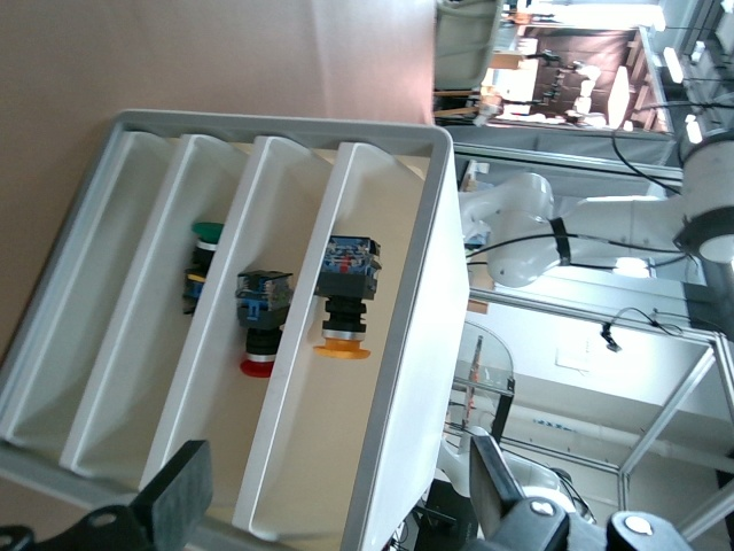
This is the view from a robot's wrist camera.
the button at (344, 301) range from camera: 29.0 centimeters.
